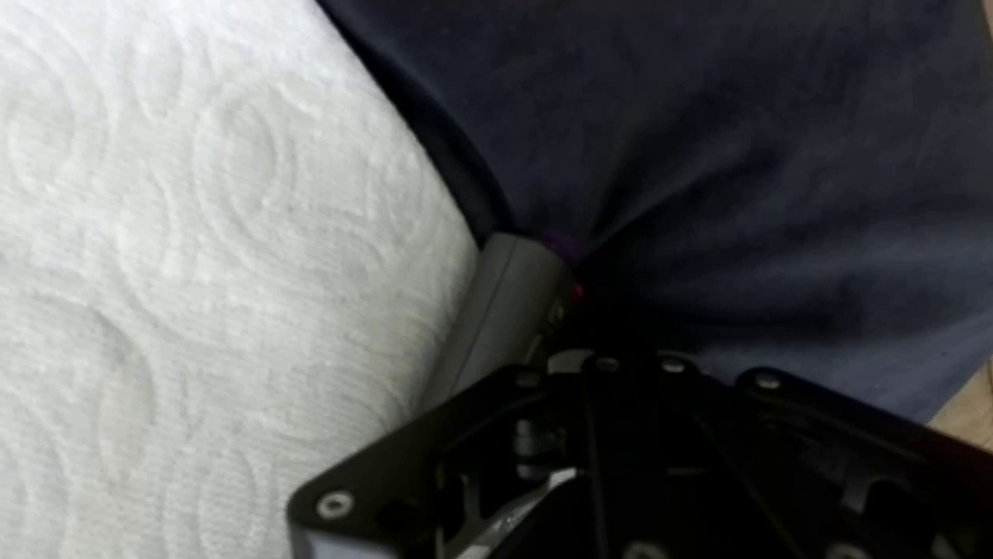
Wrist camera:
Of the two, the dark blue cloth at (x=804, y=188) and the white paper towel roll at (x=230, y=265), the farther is the dark blue cloth.
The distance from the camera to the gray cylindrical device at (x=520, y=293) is 13.9 cm.
